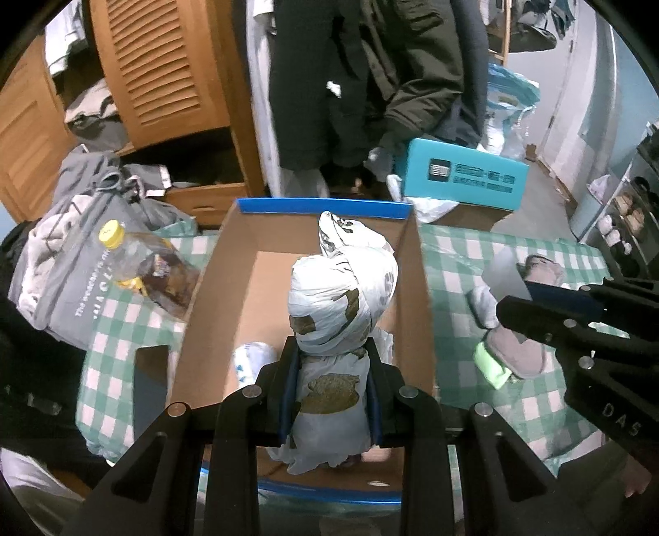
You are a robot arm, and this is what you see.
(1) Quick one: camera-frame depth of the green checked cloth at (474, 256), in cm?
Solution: It's roughly 37.8 cm from the lens.
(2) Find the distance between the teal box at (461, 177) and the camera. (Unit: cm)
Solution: Estimated at 48.8 cm.
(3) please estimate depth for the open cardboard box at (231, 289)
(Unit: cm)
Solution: The camera is 31.0 cm from the open cardboard box at (231, 289).
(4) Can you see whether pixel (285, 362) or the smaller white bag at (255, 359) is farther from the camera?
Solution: I think the smaller white bag at (255, 359).
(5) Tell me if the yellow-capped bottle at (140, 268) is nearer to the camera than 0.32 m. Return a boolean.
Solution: True
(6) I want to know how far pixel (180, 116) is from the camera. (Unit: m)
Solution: Depth: 0.510 m.
